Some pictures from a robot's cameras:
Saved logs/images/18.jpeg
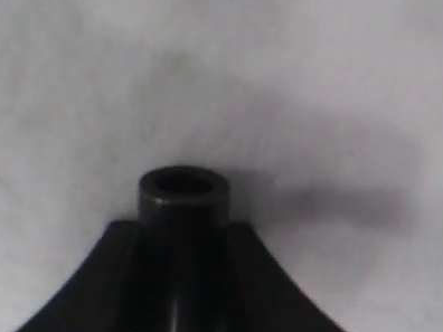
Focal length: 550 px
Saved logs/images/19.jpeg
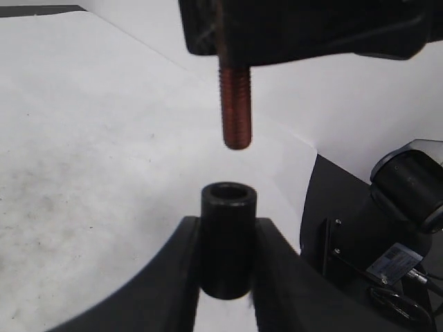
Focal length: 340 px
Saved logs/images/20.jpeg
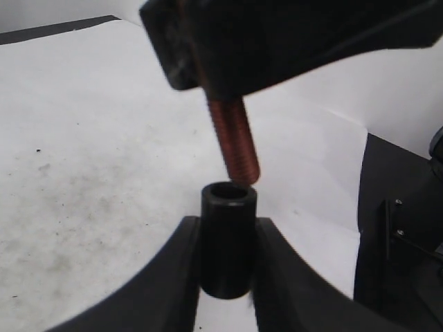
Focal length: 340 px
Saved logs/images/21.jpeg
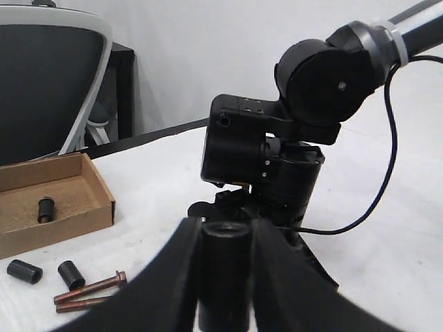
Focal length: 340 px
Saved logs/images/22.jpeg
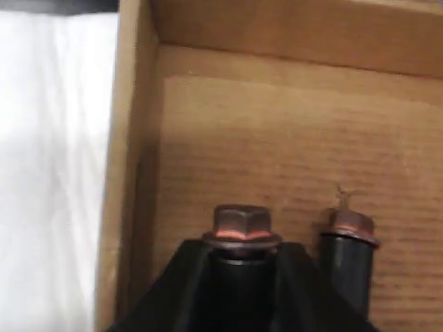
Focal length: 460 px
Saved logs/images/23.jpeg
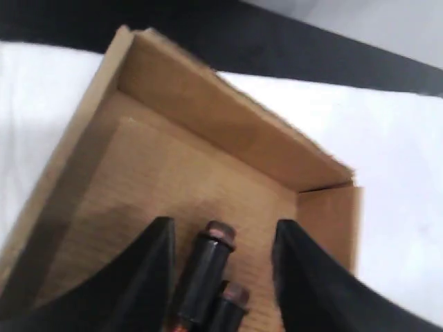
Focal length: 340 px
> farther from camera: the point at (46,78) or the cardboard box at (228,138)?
the cardboard box at (228,138)
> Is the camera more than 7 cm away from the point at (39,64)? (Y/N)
Y
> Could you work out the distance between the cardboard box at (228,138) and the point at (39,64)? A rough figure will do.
9 cm
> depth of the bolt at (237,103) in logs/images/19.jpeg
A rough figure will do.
9 cm
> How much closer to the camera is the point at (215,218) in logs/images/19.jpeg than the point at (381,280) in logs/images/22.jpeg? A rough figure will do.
6 cm
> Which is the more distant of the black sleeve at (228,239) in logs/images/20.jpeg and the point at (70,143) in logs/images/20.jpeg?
the point at (70,143) in logs/images/20.jpeg
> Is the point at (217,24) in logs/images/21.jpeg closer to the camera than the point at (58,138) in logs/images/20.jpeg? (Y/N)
N
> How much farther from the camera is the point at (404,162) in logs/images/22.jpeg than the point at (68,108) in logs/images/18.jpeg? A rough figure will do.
8 cm
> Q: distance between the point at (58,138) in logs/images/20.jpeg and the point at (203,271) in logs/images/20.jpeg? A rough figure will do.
35 cm
